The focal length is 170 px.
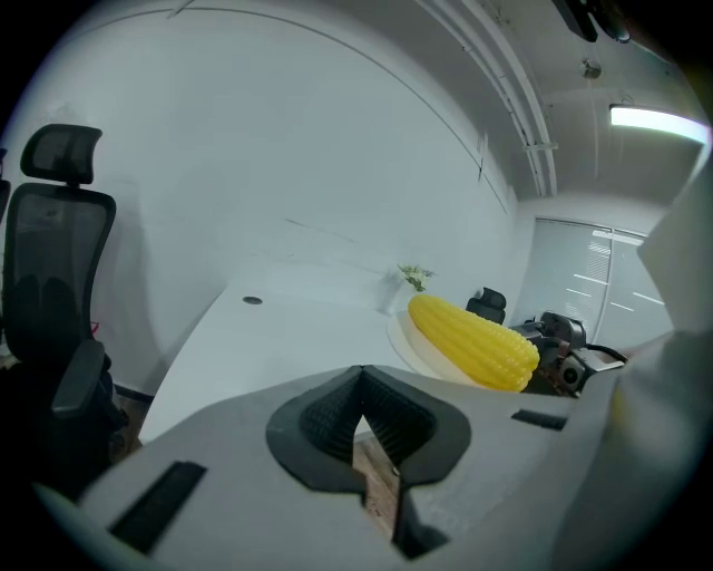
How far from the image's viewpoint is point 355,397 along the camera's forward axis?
0.309 feet

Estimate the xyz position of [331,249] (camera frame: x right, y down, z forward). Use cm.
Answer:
(-12.5, -16.6, 76.3)

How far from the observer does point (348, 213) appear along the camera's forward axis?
75.7 centimetres

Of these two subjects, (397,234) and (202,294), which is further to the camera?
(397,234)

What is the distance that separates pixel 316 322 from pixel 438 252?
98.4cm

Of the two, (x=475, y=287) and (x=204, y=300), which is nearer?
(x=204, y=300)

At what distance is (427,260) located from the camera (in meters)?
1.087

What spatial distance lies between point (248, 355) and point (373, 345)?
356 mm

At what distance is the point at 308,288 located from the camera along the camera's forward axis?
0.755 m

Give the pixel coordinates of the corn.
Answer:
(475, 335)

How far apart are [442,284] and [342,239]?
0.899 metres

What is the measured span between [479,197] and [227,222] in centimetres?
188.3

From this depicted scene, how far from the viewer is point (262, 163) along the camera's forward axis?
1.743ft

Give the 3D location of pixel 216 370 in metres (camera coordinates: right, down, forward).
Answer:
(-0.244, 0.148, 0.220)

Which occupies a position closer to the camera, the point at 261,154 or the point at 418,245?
the point at 261,154

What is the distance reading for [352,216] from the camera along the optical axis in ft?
2.531

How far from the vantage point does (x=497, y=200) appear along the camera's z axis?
1.473 meters

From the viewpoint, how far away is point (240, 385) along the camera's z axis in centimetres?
21.7
